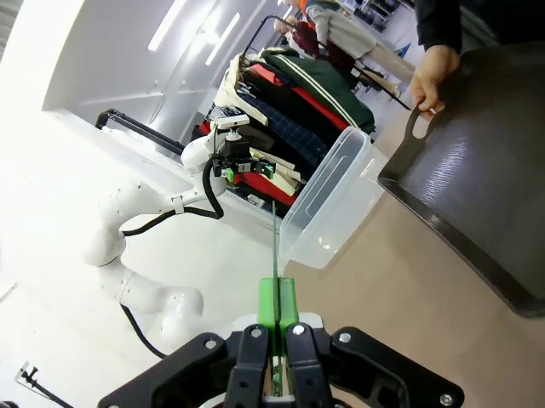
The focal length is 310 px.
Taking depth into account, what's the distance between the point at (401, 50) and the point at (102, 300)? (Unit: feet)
15.0 ft.
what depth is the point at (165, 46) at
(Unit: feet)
9.8 ft.
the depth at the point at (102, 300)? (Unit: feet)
7.2 ft.
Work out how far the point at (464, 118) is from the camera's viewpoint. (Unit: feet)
1.2 ft.
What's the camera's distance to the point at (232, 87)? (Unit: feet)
5.5 ft.
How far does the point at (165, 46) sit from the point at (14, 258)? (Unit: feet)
9.0 ft.
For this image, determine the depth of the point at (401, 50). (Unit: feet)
11.8 ft.
